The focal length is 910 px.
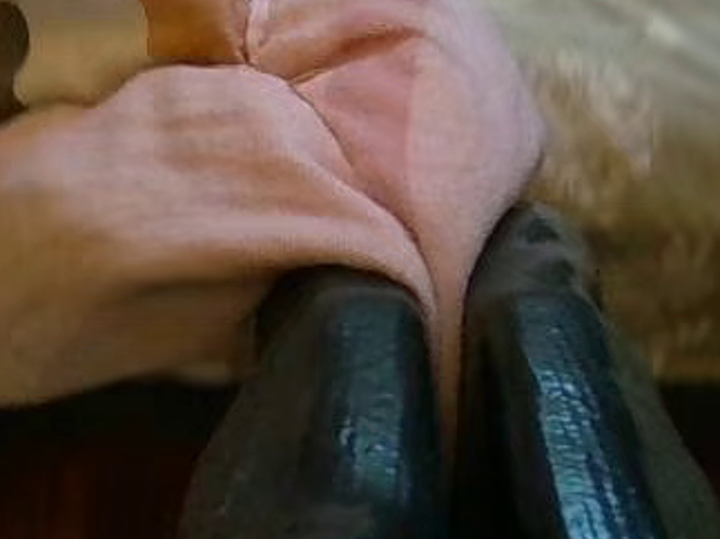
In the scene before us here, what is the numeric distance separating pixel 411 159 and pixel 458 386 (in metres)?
0.02

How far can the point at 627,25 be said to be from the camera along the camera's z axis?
494 mm

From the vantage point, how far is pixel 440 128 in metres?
0.09

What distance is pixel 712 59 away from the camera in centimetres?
50.8

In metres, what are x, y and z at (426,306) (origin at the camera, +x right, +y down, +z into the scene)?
(0.005, 0.003, 0.074)

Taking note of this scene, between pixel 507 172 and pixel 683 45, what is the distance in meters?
0.47

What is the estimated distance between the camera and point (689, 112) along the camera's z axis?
497 mm

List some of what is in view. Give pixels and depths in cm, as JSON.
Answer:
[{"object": "pink blanket", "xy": [215, 174], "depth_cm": 9.0}]

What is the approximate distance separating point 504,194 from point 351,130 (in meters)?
0.02

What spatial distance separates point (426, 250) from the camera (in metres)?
0.08

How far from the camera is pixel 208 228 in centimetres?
8.6

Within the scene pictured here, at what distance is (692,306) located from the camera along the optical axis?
506 mm

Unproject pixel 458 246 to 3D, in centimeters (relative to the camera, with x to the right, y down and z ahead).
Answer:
(0.8, -0.2, 7.8)

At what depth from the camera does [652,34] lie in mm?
498

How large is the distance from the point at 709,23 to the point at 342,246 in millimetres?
504
